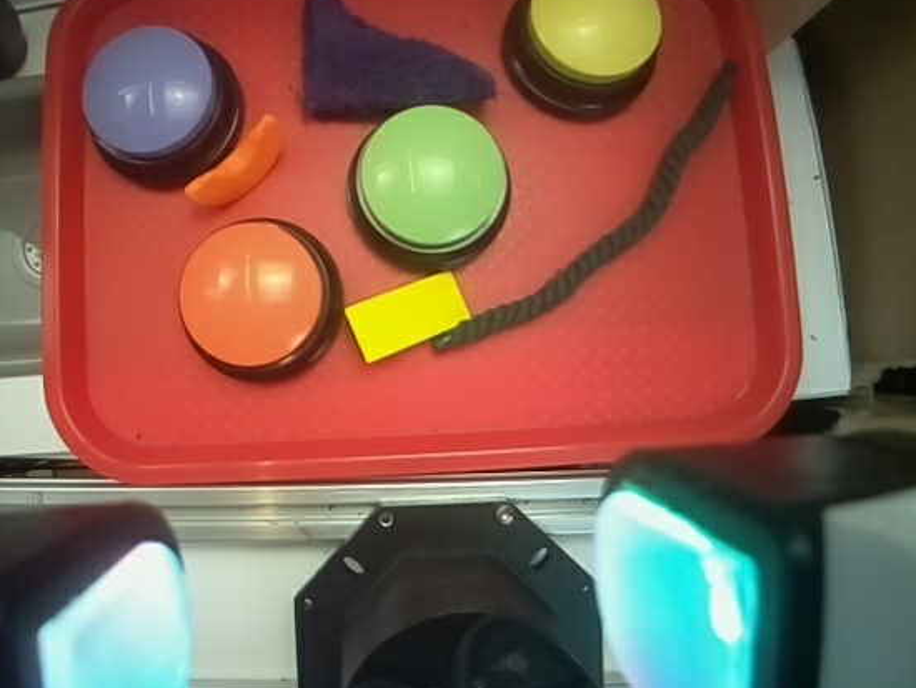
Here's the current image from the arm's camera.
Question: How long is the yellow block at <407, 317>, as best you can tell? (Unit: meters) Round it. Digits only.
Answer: 0.06

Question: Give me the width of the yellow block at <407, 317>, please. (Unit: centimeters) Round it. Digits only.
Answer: 3

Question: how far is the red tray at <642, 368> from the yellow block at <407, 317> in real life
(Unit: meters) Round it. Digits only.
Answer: 0.14

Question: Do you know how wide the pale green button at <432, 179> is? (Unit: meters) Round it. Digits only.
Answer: 0.08

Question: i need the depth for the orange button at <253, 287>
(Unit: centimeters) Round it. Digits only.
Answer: 27

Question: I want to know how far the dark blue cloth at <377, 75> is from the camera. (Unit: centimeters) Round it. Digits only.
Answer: 30

